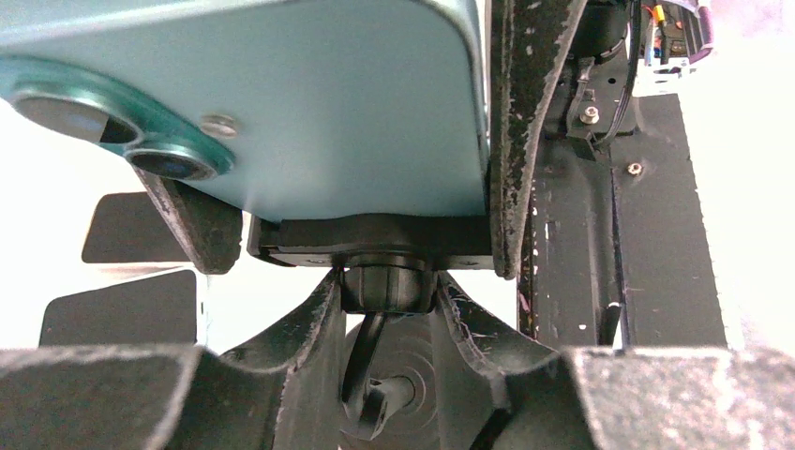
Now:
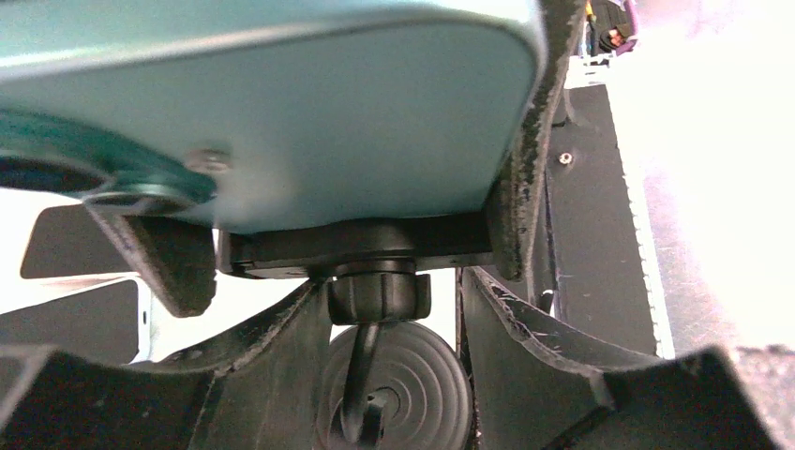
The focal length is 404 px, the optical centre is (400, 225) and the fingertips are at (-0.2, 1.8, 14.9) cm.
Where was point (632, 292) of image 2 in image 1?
[704, 310]
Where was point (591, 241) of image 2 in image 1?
[661, 255]
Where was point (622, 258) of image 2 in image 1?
[694, 274]
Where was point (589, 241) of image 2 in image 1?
[659, 255]
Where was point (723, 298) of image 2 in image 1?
out of view
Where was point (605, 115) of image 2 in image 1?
[677, 126]
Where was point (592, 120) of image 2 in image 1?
[664, 130]
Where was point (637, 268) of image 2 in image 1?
[710, 285]
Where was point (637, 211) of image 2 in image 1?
[709, 226]
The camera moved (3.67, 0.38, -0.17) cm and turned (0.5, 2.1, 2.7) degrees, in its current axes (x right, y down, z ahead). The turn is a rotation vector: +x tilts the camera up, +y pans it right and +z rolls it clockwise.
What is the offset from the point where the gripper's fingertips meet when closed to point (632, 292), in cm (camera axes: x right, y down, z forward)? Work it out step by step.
In image 1: (704, 310)
Lens distortion: small
Without the rotation = (704, 310) rotated by (-0.5, -2.1, -2.7) degrees = (686, 298)
Parallax in x = 686 - 632 = 54 px
Pixels from centre = 686 - 400 = 286 px
Depth = (focal length * move right - pixels from centre * move ahead) / parallax = (404 * 3.67 - 286 * (-0.17)) / 54 = (1482.68 - (-48.62)) / 54 = 1531.3 / 54 = 28.4 cm
Right of the camera = (x - centre x) * depth / focal length = (632 - 400) * 28.4 / 404 = 16.3 cm
Down from the camera = (y - centre y) * depth / focal length = (292 - 225) * 28.4 / 404 = 4.7 cm
From the fingertips = (right, down, depth) - fingertips = (16.3, 4.7, 28.4) - (-0.2, 1.8, 14.9) = (16.5, 2.9, 13.5) cm
Between the fingers? no
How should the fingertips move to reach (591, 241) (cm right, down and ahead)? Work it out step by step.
In image 1: (661, 255)
Lens distortion: small
Without the rotation = (661, 255) rotated by (-0.5, -2.1, -2.7) degrees = (642, 246)
Parallax in x = 642 - 591 = 51 px
Pixels from centre = 642 - 400 = 242 px
Depth = (focal length * move right - pixels from centre * move ahead) / parallax = (404 * 3.67 - 242 * (-0.17)) / 51 = (1482.68 - (-41.14)) / 51 = 1523.82 / 51 = 29.9 cm
Right of the camera = (x - centre x) * depth / focal length = (591 - 400) * 29.9 / 404 = 14.1 cm
Down from the camera = (y - centre y) * depth / focal length = (241 - 225) * 29.9 / 404 = 1.2 cm
From the fingertips = (right, down, depth) - fingertips = (14.1, 1.2, 29.9) - (-0.2, 1.8, 14.9) = (14.3, -0.6, 15.0) cm
Between the fingers? no
